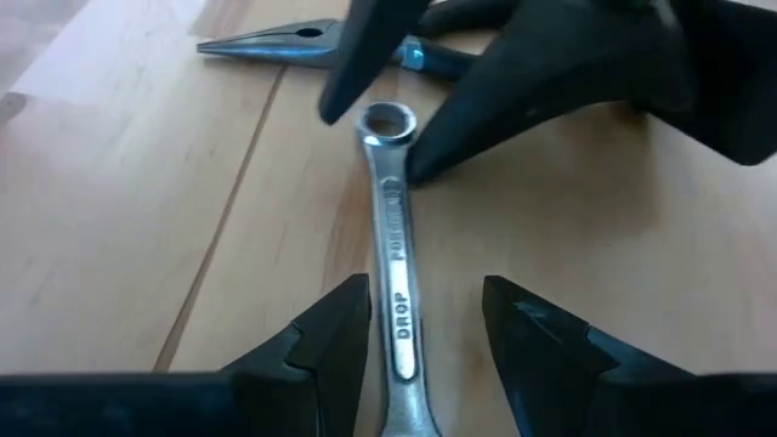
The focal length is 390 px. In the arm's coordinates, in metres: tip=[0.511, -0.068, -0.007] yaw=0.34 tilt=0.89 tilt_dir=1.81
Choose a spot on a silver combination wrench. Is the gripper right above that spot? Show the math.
Silver combination wrench: pixel (397, 273)
Where the gripper would land: (428, 291)
Error right in the image: about -0.009 m
Error up in the image: about 0.000 m
Image right, in the arm's axes = (cos(yaw), sin(yaw)) = (cos(0.34), sin(0.34)) = (0.943, 0.333)
Image up, in the arm's axes = (-sin(yaw), cos(yaw)) = (-0.333, 0.943)
Move = error right * image right + error up * image up = -0.009 * (0.943, 0.333) + 0.000 * (-0.333, 0.943) = (-0.008, -0.003) m
Target = tip + move = (0.511, -0.068) + (-0.008, -0.003) = (0.503, -0.071) m
Distance to move = sqrt((-0.008)^2 + (-0.003)^2) = 0.009 m
Lined up (within 0.02 m)? 0.009 < 0.02, so yes
